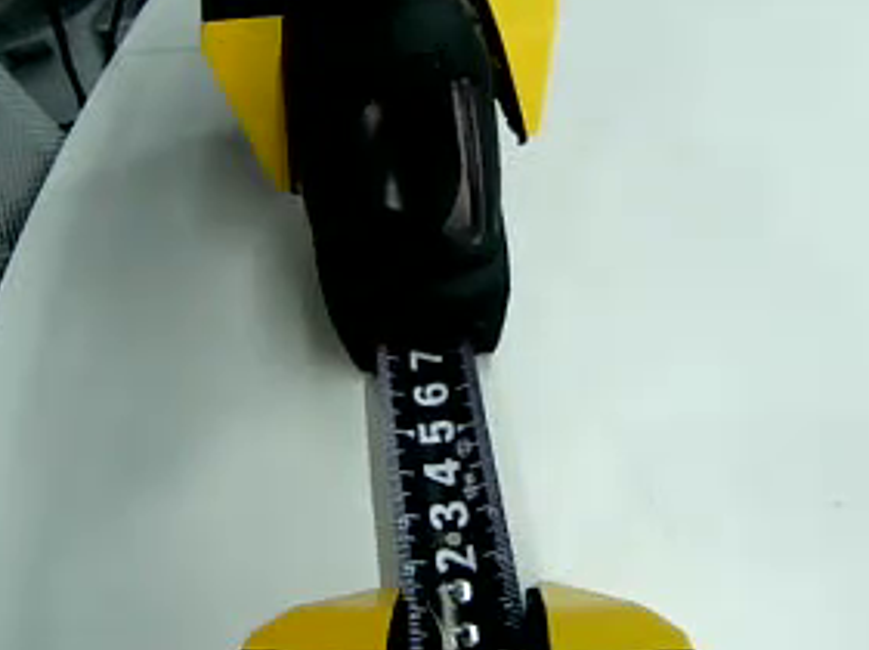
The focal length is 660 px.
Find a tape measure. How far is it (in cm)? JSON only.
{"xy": [456, 546], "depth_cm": 12.4}
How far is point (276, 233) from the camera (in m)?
0.20
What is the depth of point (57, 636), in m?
0.12
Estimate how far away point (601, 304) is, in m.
0.18
